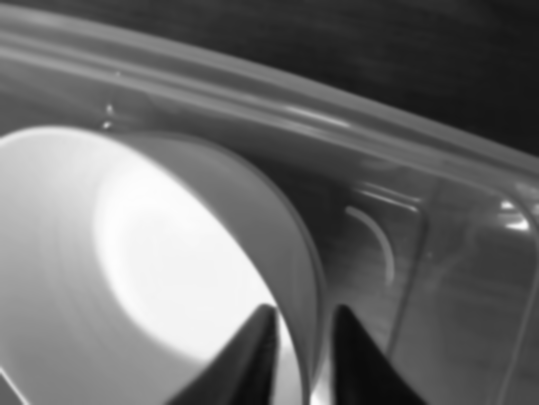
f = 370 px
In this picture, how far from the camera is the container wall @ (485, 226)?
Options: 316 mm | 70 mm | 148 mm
148 mm
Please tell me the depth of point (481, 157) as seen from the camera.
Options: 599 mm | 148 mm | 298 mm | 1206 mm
148 mm
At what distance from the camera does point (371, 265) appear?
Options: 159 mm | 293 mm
159 mm
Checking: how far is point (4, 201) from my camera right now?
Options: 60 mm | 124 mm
124 mm
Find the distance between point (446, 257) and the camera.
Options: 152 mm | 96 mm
152 mm
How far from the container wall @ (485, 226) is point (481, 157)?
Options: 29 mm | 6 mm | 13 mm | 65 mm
29 mm
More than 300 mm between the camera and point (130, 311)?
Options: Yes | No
No
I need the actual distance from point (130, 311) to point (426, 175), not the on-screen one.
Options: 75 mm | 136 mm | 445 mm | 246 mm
136 mm
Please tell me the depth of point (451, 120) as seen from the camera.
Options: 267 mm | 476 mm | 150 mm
150 mm
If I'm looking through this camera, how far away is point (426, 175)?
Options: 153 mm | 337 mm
153 mm
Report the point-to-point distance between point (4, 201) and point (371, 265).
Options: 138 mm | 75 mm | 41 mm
138 mm
